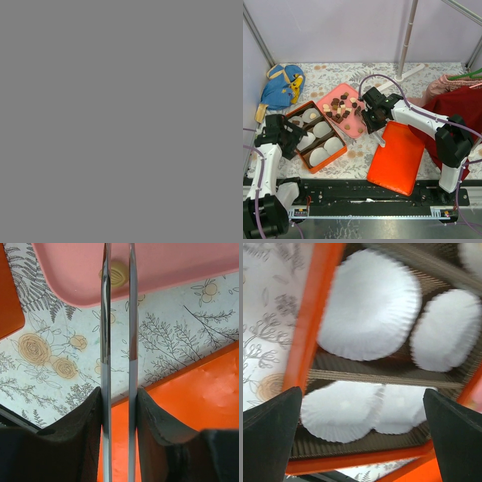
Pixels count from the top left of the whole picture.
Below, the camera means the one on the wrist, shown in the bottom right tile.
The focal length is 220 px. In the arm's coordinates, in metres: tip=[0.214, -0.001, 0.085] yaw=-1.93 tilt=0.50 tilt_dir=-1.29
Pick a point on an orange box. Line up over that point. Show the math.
Orange box: at (313, 313)
Going straight down, the gripper lands at: (338, 352)
Gap right in the image ≈ -0.022 m
Gap up in the image ≈ 0.050 m
Image right, in the arm's axes = (cos(yaw), sin(yaw)) = (cos(-1.93), sin(-1.93)) = (-0.352, -0.936)
Image up, in the arm's axes = (-sin(yaw), cos(yaw)) = (0.936, -0.352)
Move = gap right · image right + gap up · image up = -0.022 · (-0.352, -0.936) + 0.050 · (0.936, -0.352) = (0.055, 0.003) m
Target = tip + move = (0.214, -0.001) + (0.055, 0.003) = (0.269, 0.002) m
Distance to move = √(0.055² + 0.003²) = 0.055 m
Lined up before the move (within 0.02 m)? 0.055 ≥ 0.02, so no
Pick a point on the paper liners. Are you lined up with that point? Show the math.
Paper liners: at (369, 303)
Going straight down, the gripper lands at: (338, 352)
Gap right in the image ≈ 0.035 m
Gap up in the image ≈ 0.038 m
Image right, in the arm's axes = (cos(yaw), sin(yaw)) = (cos(-1.93), sin(-1.93)) = (-0.352, -0.936)
Image up, in the arm's axes = (-sin(yaw), cos(yaw)) = (0.936, -0.352)
Move = gap right · image right + gap up · image up = 0.035 · (-0.352, -0.936) + 0.038 · (0.936, -0.352) = (0.023, -0.046) m
Target = tip + move = (0.214, -0.001) + (0.023, -0.046) = (0.237, -0.047) m
Distance to move = √(0.023² + (-0.046)²) = 0.051 m
Lined up (within 0.02 m)? 0.051 ≥ 0.02, so no
